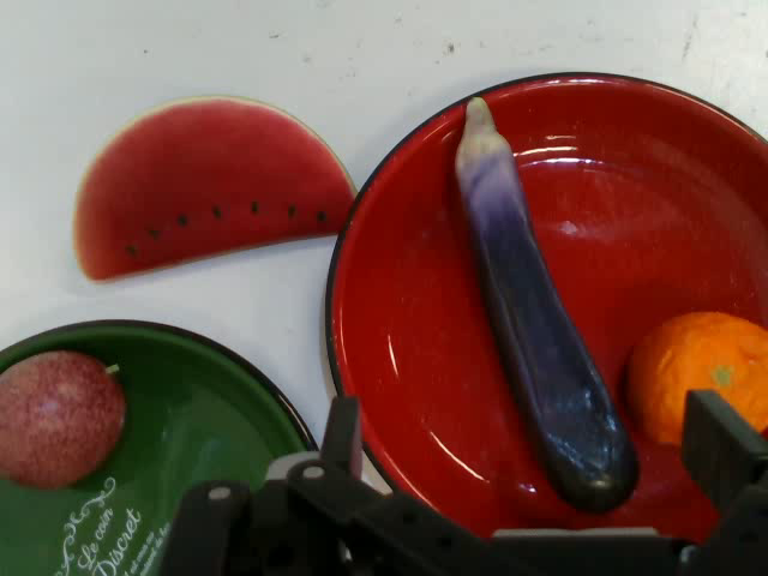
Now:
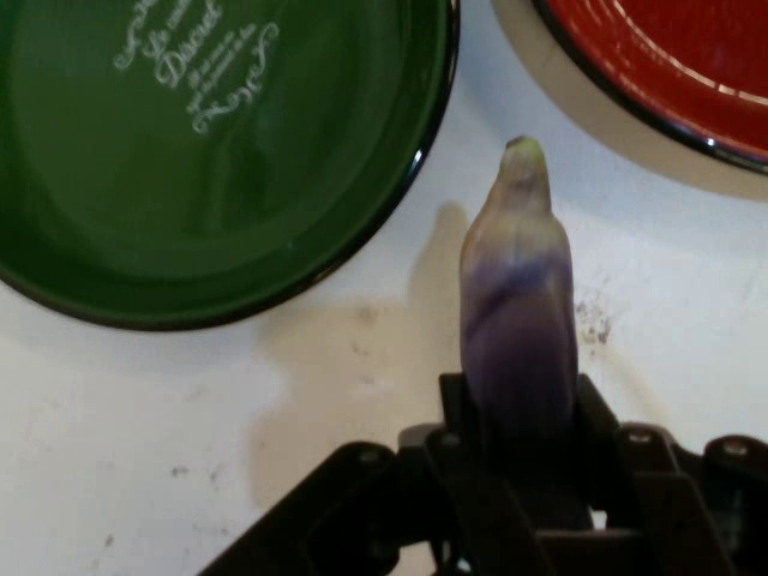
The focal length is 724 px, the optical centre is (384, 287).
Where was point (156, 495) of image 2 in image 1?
out of view
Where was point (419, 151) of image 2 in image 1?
out of view
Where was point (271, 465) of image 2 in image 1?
out of view
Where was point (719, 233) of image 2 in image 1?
out of view
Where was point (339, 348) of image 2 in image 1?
out of view
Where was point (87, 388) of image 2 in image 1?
out of view
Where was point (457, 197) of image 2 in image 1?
out of view
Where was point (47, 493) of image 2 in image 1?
out of view
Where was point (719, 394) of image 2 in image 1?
out of view
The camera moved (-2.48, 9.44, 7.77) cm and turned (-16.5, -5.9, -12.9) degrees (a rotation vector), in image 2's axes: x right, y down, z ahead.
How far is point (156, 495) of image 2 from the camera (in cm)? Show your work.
In image 1: out of view, so can't triangulate
Estimated depth ~ 30.3 cm
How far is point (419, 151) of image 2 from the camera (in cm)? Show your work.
In image 1: out of view, so can't triangulate
Estimated depth ~ 27.1 cm
